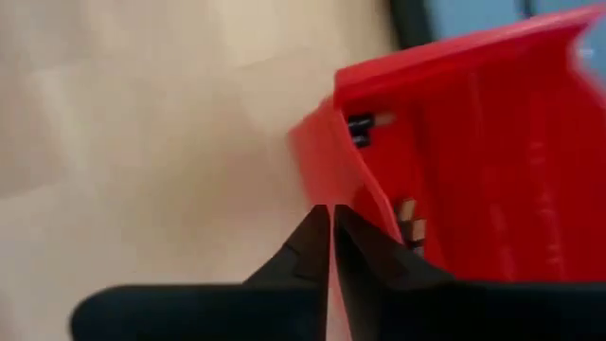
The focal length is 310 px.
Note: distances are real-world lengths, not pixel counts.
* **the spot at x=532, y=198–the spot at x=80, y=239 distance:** 23 cm
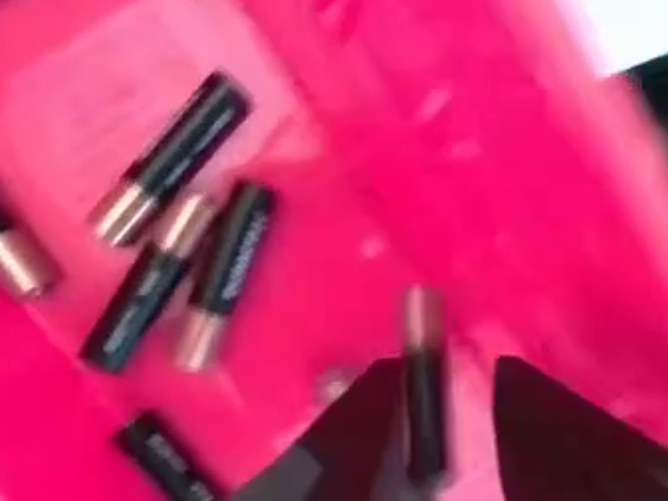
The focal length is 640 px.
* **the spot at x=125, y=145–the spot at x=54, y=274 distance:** 3 cm
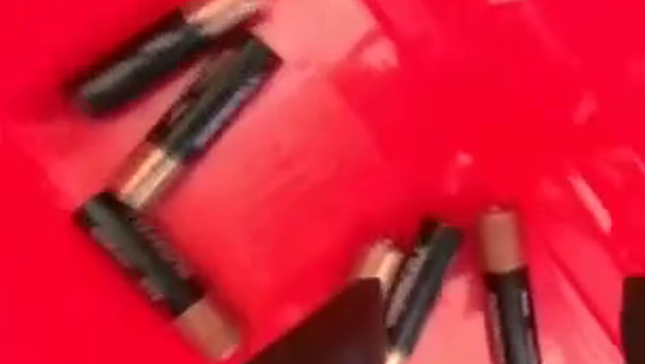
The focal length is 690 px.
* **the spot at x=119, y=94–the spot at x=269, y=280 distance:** 4 cm
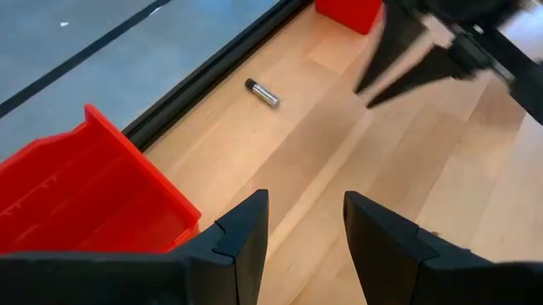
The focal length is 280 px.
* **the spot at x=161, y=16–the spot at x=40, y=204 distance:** 171 cm
